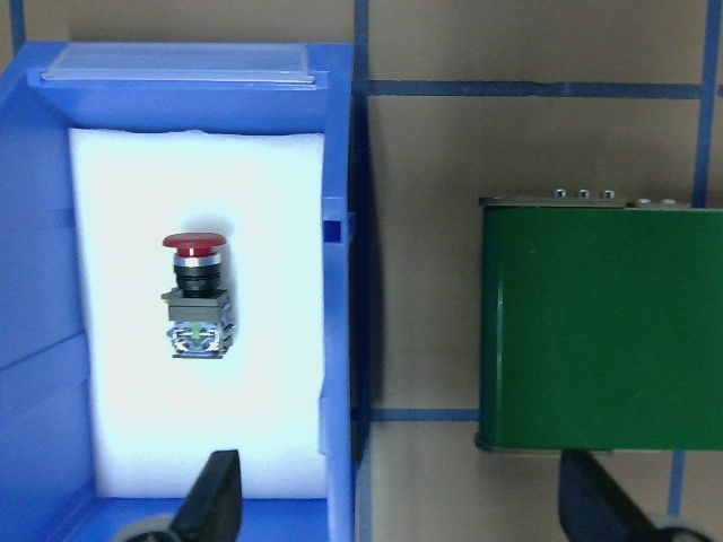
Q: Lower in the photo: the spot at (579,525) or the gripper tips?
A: The spot at (579,525)
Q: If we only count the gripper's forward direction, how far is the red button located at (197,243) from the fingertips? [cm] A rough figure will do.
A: 16 cm
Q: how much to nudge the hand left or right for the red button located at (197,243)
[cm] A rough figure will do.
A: Left by 12 cm
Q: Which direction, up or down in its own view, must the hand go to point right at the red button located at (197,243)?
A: Up
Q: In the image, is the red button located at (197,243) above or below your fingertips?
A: Above
